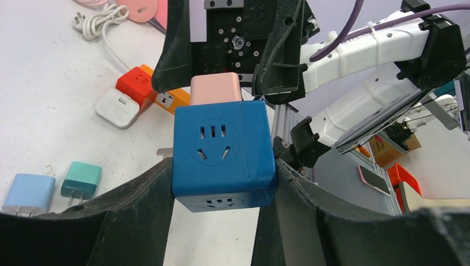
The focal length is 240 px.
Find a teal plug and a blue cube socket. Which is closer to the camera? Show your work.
Teal plug: at (83, 174), depth ≈ 33.7 cm
Blue cube socket: at (224, 165), depth ≈ 13.2 cm
Comparison: 13.2 < 33.7
Closer: blue cube socket
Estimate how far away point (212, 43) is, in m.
0.26
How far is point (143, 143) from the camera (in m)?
0.45
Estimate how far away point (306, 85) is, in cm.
37.0
